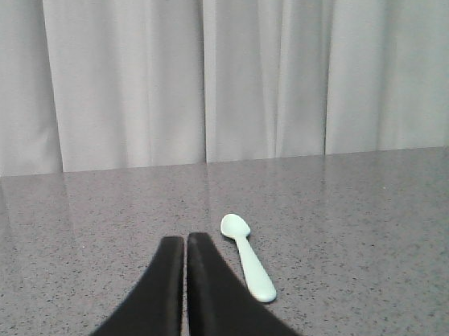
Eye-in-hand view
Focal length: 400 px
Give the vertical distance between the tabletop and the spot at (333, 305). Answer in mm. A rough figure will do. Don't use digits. Zero millimetres.
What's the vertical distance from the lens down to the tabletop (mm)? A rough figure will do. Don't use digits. Two hundred six millimetres.
